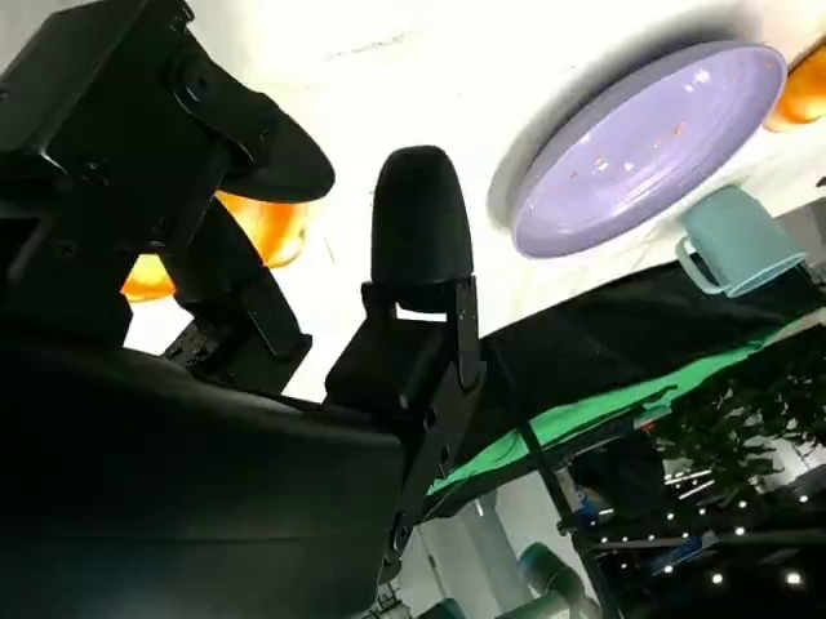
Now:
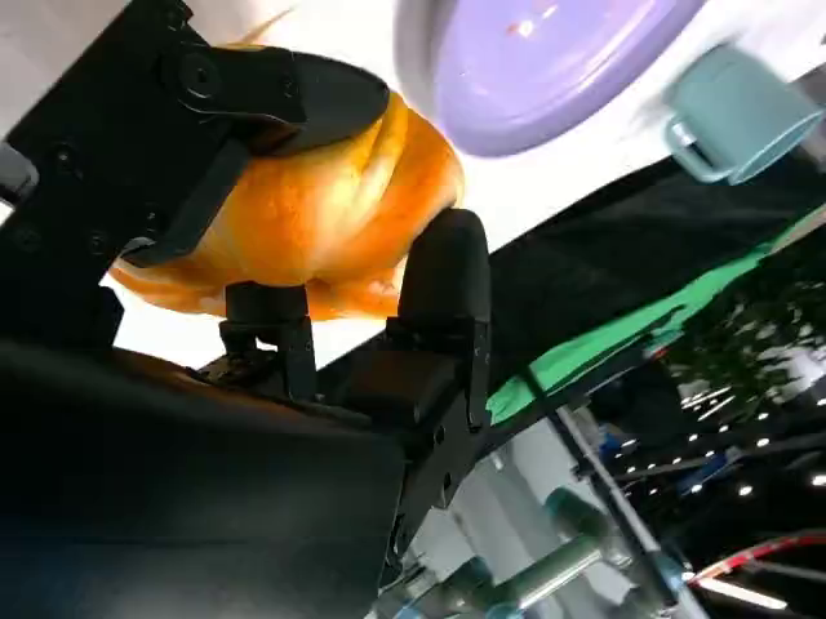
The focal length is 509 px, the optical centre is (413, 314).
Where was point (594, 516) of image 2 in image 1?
[567, 575]
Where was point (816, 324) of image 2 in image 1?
[803, 419]
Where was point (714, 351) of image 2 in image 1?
[700, 431]
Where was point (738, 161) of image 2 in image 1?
[734, 281]
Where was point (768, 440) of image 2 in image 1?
[745, 529]
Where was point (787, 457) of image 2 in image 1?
[763, 550]
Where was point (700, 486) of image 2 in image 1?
[671, 568]
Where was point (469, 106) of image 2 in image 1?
[534, 220]
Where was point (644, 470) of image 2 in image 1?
[617, 542]
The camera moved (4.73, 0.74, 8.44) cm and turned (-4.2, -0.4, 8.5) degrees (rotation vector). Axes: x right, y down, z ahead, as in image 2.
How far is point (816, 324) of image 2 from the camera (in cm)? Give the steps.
Match in image 1: (803, 419)
Lens distortion: small
With the camera's turn undone = (803, 419) rotated by (4.2, 0.4, -8.5) degrees = (814, 323)
Shift in x = 814 − 816 = -2 px, too small to triangulate
Depth by eye ≈ 362.7 cm
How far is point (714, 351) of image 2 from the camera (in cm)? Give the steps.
Match in image 1: (700, 431)
Lens distortion: small
With the camera's turn undone = (700, 431) rotated by (4.2, 0.4, -8.5) degrees = (713, 349)
Shift in y = 349 − 351 = -2 px, too small to triangulate
Depth by eye ≈ 389.1 cm
